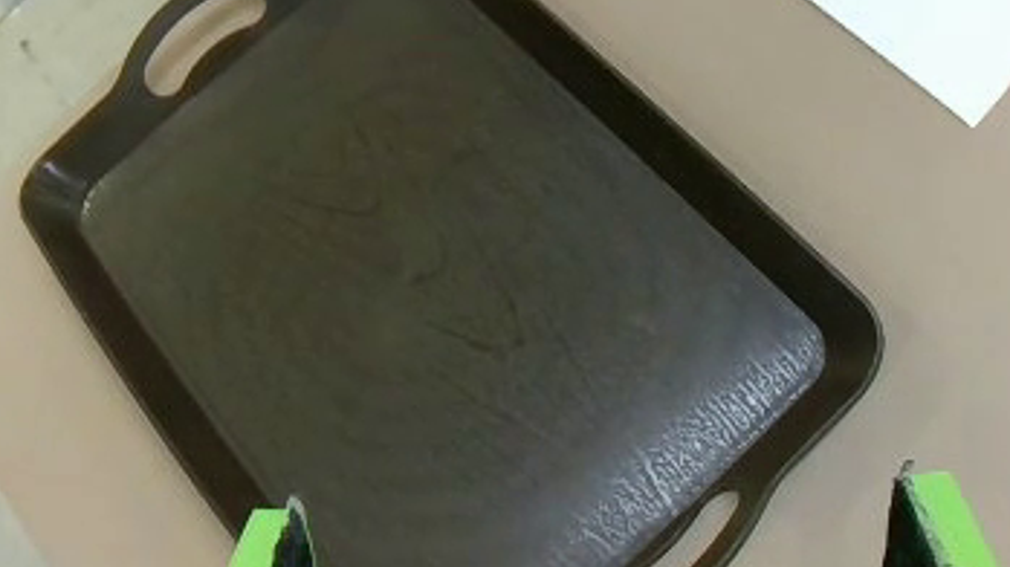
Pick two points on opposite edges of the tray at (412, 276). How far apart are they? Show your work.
Actual size ≈ 29.1 cm
Edges: (226, 520), (631, 87)
Apparent size = sqrt((631 - 226)^2 + (520 - 87)^2) = 593 px
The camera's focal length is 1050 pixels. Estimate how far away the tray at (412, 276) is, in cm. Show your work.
Depth = focal length * actual size / apparent size = 1050 * 29.1 / 593 = 51.5 cm
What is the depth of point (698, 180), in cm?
50.7
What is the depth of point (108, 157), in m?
0.567
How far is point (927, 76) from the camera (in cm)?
52.3
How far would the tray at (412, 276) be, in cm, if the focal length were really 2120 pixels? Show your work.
Depth = focal length * actual size / apparent size = 2120 * 29.1 / 593 = 104.0 cm
